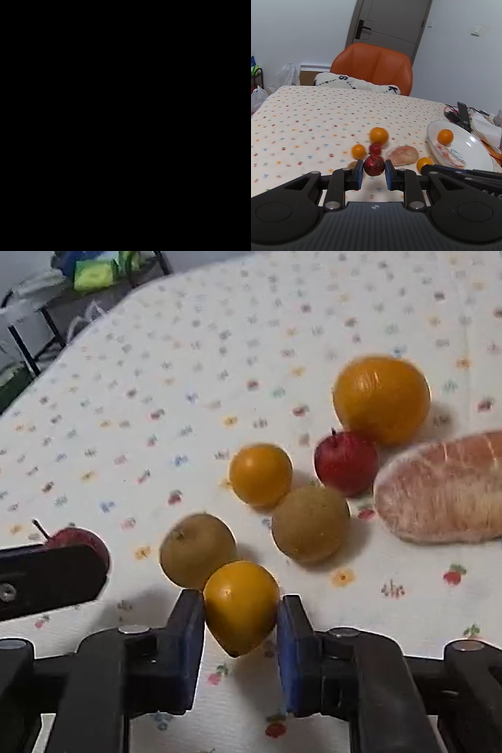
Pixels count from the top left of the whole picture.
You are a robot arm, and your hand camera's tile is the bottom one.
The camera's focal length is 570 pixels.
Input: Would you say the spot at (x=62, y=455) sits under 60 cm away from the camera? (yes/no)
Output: Yes.
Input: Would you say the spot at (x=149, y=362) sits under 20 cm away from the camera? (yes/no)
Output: No.
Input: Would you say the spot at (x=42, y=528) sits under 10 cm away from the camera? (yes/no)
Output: No.
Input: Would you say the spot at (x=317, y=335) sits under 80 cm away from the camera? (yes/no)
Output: Yes.
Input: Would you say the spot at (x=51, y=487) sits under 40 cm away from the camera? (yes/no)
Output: Yes.
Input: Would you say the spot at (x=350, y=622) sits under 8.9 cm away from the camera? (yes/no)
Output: No.
